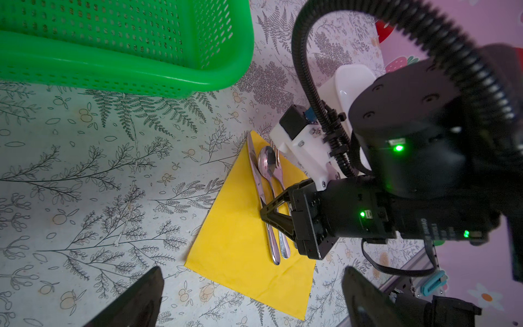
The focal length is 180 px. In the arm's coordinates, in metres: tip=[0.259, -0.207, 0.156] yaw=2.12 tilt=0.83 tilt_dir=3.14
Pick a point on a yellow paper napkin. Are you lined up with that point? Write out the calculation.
Yellow paper napkin: pixel (229, 256)
Going straight down, the gripper lands at: (189, 242)
Gap right in the picture ~ 0.050 m
Gap up in the picture ~ -0.019 m
Picture right, in the arm's axes = (cos(yaw), sin(yaw)) = (cos(2.12), sin(2.12)) = (-0.522, 0.853)
Picture up, in the arm's axes = (-sin(yaw), cos(yaw)) = (-0.853, -0.522)
Move = gap right * picture right + gap up * picture up = 0.050 * (-0.522, 0.853) + (-0.019) * (-0.853, -0.522) = (-0.010, 0.053) m
Goal = tip + move = (0.259, -0.207) + (-0.010, 0.053) = (0.249, -0.154) m
Distance to move = sqrt((-0.010)**2 + 0.053**2) = 0.054 m
Lined up (within 0.02 m)? 0.054 >= 0.02, so no
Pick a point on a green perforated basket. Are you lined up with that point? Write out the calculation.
Green perforated basket: pixel (162, 48)
Going straight down, the gripper lands at: (189, 242)
Gap right in the picture ~ -0.052 m
Gap up in the picture ~ 0.222 m
Picture right, in the arm's axes = (cos(yaw), sin(yaw)) = (cos(2.12), sin(2.12)) = (-0.522, 0.853)
Picture up, in the arm's axes = (-sin(yaw), cos(yaw)) = (-0.853, -0.522)
Move = gap right * picture right + gap up * picture up = -0.052 * (-0.522, 0.853) + 0.222 * (-0.853, -0.522) = (-0.162, -0.160) m
Goal = tip + move = (0.259, -0.207) + (-0.162, -0.160) = (0.097, -0.367) m
Distance to move = sqrt((-0.162)**2 + (-0.160)**2) = 0.228 m
Lined up (within 0.02 m)? 0.228 >= 0.02, so no
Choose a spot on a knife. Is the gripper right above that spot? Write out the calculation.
Knife: pixel (273, 245)
Going straight down, the gripper lands at: (189, 242)
Gap right in the picture ~ 0.119 m
Gap up in the picture ~ -0.013 m
Picture right, in the arm's axes = (cos(yaw), sin(yaw)) = (cos(2.12), sin(2.12)) = (-0.522, 0.853)
Picture up, in the arm's axes = (-sin(yaw), cos(yaw)) = (-0.853, -0.522)
Move = gap right * picture right + gap up * picture up = 0.119 * (-0.522, 0.853) + (-0.013) * (-0.853, -0.522) = (-0.051, 0.108) m
Goal = tip + move = (0.259, -0.207) + (-0.051, 0.108) = (0.208, -0.099) m
Distance to move = sqrt((-0.051)**2 + 0.108**2) = 0.119 m
Lined up (within 0.02 m)? 0.119 >= 0.02, so no
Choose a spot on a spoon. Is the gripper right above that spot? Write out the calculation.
Spoon: pixel (267, 156)
Going straight down, the gripper lands at: (189, 242)
Gap right in the picture ~ 0.101 m
Gap up in the picture ~ 0.110 m
Picture right, in the arm's axes = (cos(yaw), sin(yaw)) = (cos(2.12), sin(2.12)) = (-0.522, 0.853)
Picture up, in the arm's axes = (-sin(yaw), cos(yaw)) = (-0.853, -0.522)
Move = gap right * picture right + gap up * picture up = 0.101 * (-0.522, 0.853) + 0.110 * (-0.853, -0.522) = (-0.147, 0.029) m
Goal = tip + move = (0.259, -0.207) + (-0.147, 0.029) = (0.112, -0.178) m
Distance to move = sqrt((-0.147)**2 + 0.029**2) = 0.150 m
Lined up (within 0.02 m)? 0.150 >= 0.02, so no
